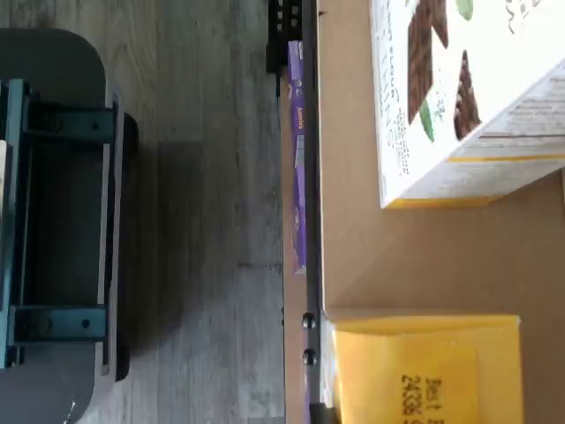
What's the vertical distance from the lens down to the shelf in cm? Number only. 26
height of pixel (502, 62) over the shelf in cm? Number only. 15
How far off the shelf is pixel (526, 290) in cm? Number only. 0
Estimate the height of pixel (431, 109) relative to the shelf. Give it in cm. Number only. 9
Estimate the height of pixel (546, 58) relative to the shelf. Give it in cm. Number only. 16
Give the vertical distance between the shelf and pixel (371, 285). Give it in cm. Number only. 0
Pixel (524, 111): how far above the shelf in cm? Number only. 14
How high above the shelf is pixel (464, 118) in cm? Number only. 12
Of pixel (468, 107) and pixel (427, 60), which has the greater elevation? pixel (468, 107)
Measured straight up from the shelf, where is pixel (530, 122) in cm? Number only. 13
